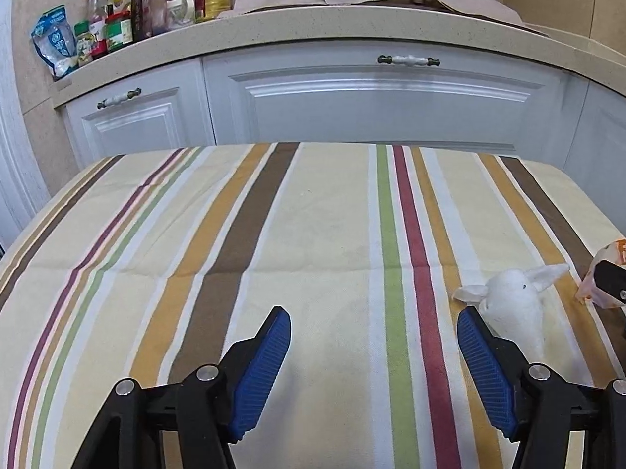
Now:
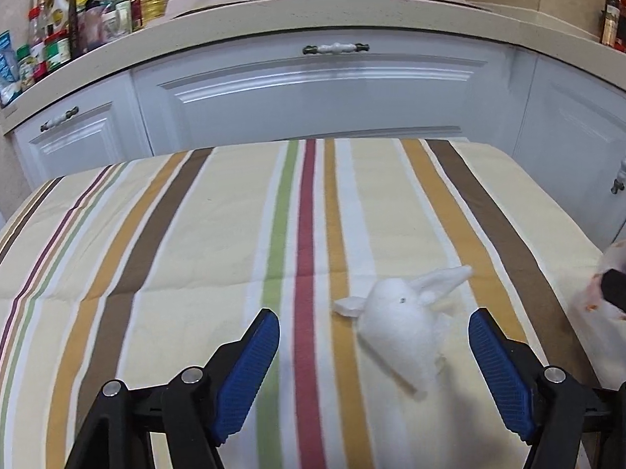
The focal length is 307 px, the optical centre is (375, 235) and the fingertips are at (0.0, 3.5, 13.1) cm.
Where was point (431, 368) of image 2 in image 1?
[541, 343]
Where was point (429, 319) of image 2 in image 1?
[540, 304]
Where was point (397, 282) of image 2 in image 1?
[516, 272]
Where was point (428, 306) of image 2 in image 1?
[537, 294]
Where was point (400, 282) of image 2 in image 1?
[518, 272]
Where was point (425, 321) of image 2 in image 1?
[539, 306]
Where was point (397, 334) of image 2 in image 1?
[519, 315]
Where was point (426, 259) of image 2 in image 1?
[519, 261]
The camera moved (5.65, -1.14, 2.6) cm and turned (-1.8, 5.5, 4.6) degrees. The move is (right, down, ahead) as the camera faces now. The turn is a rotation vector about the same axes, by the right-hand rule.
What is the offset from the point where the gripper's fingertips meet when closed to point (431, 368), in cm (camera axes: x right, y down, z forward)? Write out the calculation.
In image 1: (541, 343)
Lens distortion: too large to triangulate
Estimated depth ≈ 12.8 cm
Right of the camera ≈ 2.5 cm
Down from the camera ≈ 6.0 cm
From the fingertips = (right, down, depth) − fingertips = (2.5, 6.0, 12.8) − (0.0, 3.5, 13.1) = (2.5, 2.5, -0.3) cm
Is that point where the fingertips would close? no
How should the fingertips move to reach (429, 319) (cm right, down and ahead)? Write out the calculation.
In image 1: (540, 304)
Lens distortion: too large to triangulate
Estimated depth ≈ 13.5 cm
Right of the camera ≈ 2.5 cm
Down from the camera ≈ 3.8 cm
From the fingertips = (right, down, depth) − fingertips = (2.5, 3.8, 13.5) − (0.0, 3.5, 13.1) = (2.5, 0.3, 0.4) cm
Is that point where the fingertips would close? maybe
